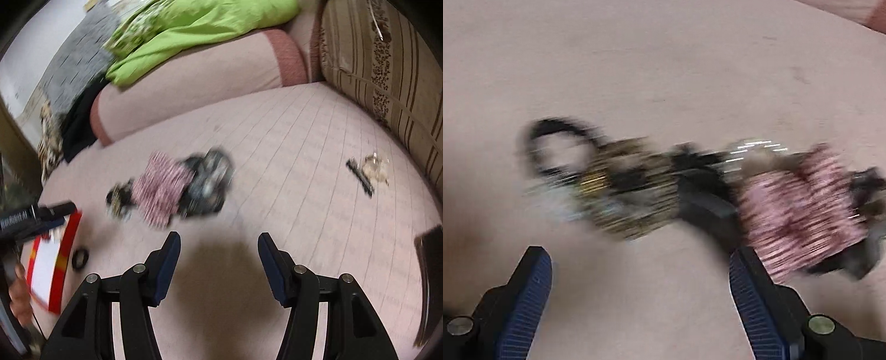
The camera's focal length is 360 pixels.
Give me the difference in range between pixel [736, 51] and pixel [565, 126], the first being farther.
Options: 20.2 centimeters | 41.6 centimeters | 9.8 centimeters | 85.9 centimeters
9.8 centimeters
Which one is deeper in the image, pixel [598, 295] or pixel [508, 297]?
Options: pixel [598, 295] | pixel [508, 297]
pixel [598, 295]
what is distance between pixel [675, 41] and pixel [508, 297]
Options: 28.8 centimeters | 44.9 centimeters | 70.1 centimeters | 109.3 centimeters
28.8 centimeters
